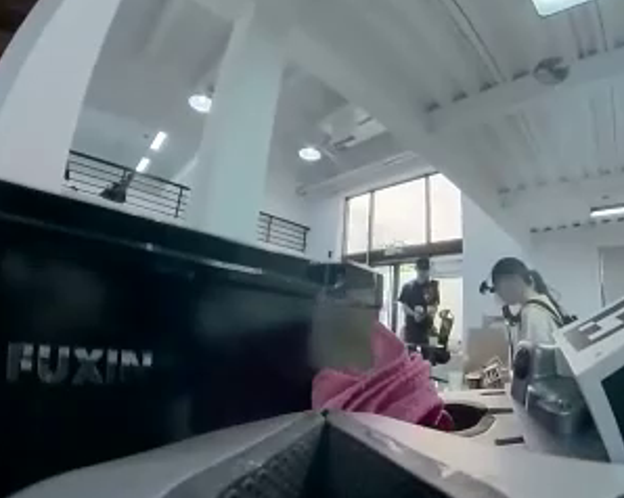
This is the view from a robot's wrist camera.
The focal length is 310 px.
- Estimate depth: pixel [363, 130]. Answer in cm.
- 636.8 centimetres
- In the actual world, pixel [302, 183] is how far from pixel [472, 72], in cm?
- 680.6 centimetres
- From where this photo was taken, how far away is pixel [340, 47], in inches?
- 67.3 inches
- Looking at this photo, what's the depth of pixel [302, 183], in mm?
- 8550 millimetres
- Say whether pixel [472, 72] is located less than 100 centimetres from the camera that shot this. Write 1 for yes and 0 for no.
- 0
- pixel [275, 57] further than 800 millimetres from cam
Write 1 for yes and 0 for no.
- 1
